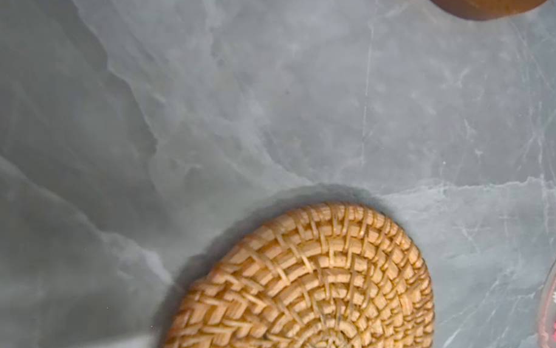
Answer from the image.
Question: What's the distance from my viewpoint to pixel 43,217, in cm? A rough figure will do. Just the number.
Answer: 10

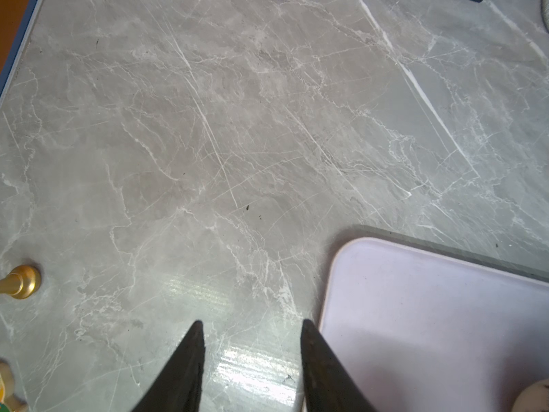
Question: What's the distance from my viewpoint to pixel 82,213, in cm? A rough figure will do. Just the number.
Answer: 22

